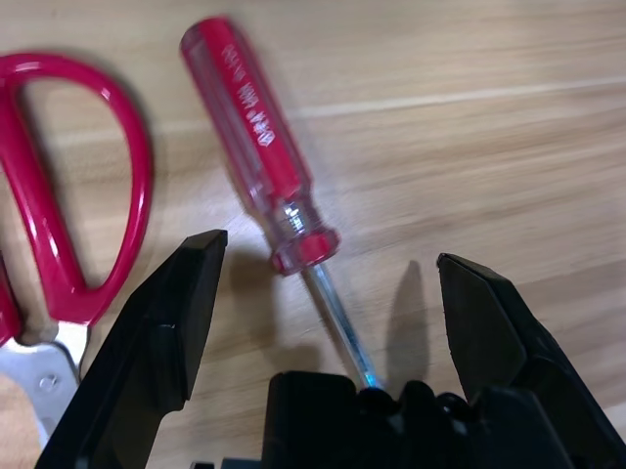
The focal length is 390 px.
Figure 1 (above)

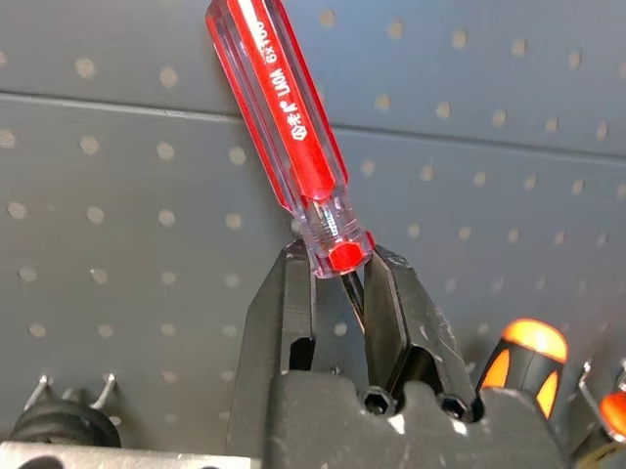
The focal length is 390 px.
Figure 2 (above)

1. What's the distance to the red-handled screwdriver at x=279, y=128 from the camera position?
About 4.1 in
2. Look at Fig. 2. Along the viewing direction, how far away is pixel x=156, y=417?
About 6.9 in
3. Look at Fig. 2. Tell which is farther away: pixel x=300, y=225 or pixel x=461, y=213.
Pixel x=461, y=213
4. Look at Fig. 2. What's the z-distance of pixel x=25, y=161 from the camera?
About 5.1 in
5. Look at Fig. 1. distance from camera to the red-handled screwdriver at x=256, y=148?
About 4.8 in
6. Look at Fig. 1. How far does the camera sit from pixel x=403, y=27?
About 6.1 in
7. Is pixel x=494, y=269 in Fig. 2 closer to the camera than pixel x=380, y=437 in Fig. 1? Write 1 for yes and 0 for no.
0
